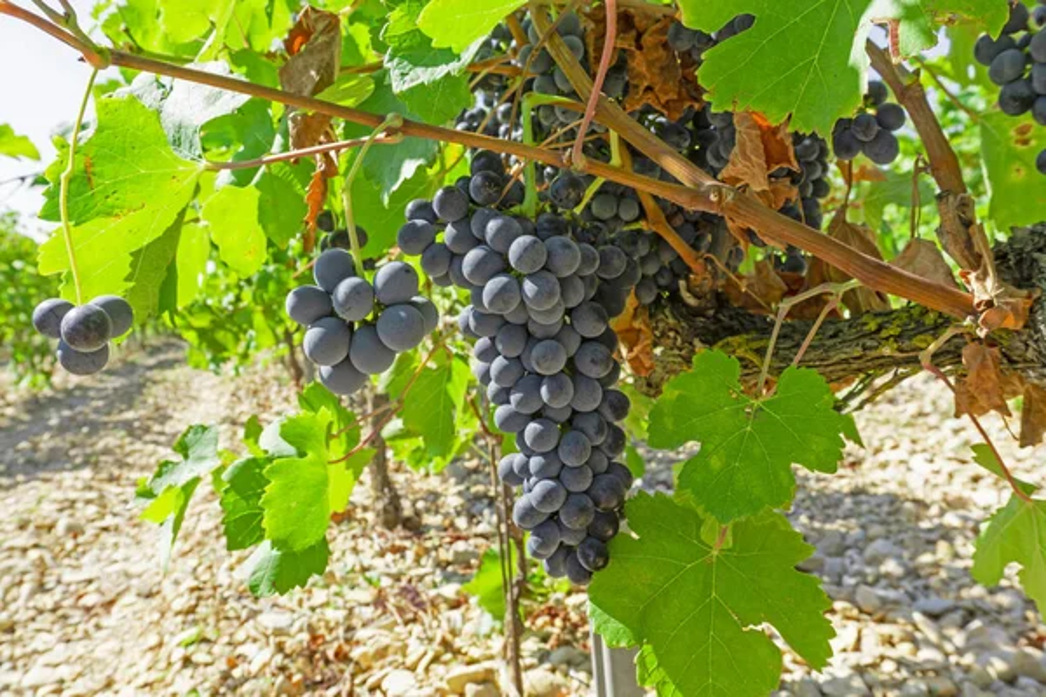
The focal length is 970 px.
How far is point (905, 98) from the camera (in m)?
0.517
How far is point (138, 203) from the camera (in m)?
0.436
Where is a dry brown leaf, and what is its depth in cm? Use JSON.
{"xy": [647, 61], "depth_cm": 49.4}
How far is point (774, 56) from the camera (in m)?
0.363
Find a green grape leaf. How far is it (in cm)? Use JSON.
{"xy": [747, 434], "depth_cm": 42.7}
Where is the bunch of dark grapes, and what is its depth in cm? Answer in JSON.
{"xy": [536, 361], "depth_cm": 43.6}
